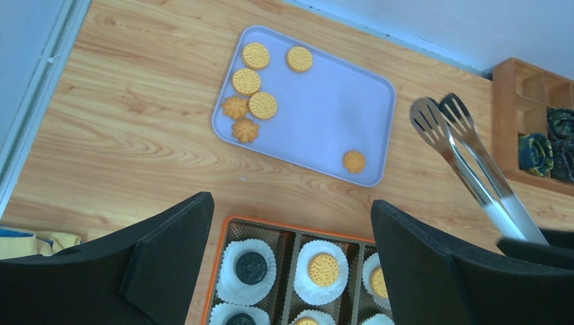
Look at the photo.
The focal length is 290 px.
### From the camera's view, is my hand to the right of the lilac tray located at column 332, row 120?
No

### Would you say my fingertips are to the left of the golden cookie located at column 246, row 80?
No

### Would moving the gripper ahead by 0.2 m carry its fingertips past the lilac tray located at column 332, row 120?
No

